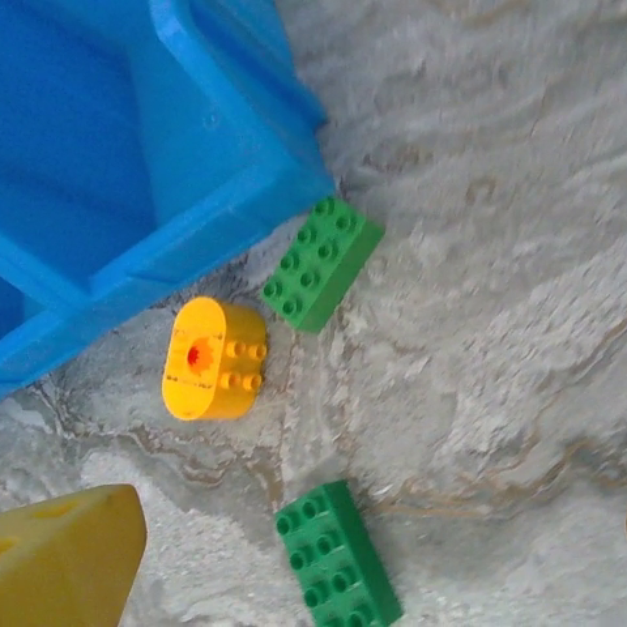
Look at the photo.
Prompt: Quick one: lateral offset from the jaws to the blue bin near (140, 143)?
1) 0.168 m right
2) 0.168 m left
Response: 2)

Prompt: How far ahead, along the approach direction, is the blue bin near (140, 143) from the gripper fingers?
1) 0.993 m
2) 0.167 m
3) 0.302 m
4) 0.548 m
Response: 3)

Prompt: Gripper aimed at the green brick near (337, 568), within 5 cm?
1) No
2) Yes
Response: 1)

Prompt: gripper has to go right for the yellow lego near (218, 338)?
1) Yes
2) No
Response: 2)

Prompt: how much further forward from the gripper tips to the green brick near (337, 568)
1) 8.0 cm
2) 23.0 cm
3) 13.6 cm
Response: 1)

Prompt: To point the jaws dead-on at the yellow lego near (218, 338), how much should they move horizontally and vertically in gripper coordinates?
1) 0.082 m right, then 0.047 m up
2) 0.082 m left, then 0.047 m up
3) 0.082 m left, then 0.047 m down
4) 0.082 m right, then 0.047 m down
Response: 3)

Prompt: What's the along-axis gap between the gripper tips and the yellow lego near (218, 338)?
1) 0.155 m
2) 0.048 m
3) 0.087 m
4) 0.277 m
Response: 1)

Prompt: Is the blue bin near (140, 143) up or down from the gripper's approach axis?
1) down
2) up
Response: 2)

